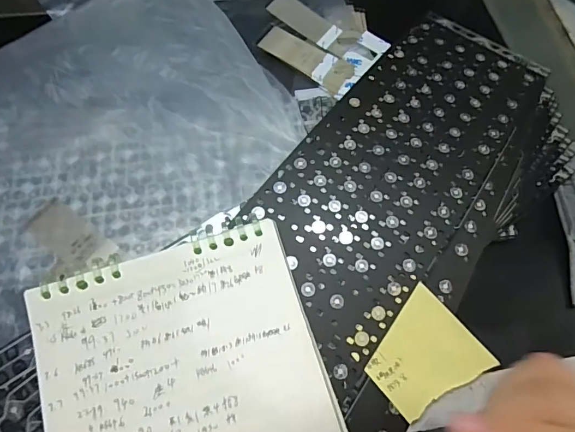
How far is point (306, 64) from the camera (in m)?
0.34
